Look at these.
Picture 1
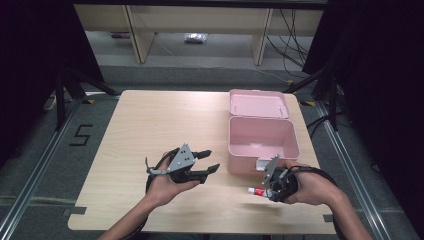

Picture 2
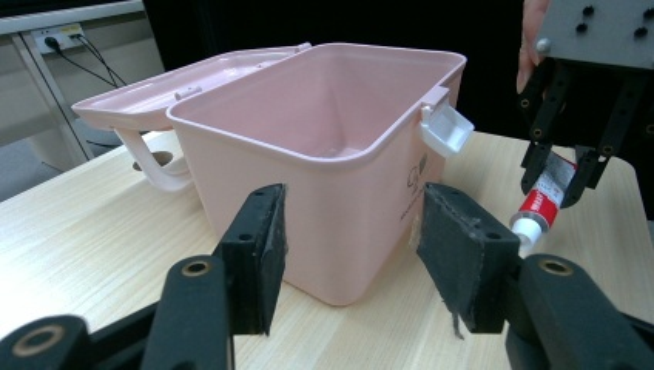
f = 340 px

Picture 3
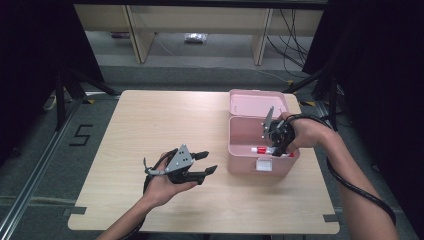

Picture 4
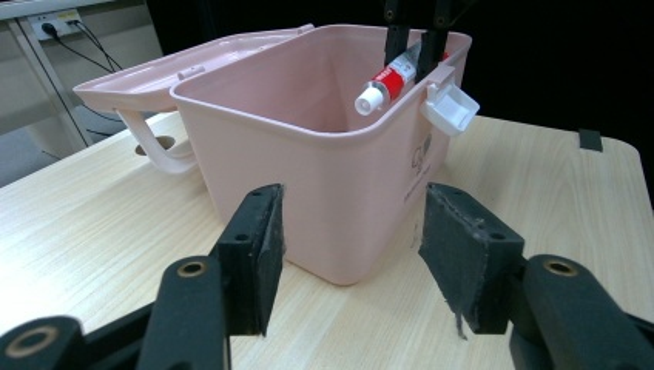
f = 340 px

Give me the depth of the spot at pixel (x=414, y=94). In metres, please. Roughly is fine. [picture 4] about 0.20m
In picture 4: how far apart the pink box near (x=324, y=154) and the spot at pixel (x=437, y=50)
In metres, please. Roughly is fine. about 0.14m
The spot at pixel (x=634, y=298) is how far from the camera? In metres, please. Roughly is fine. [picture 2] about 0.24m
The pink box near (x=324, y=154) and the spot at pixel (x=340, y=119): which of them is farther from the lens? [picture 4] the spot at pixel (x=340, y=119)
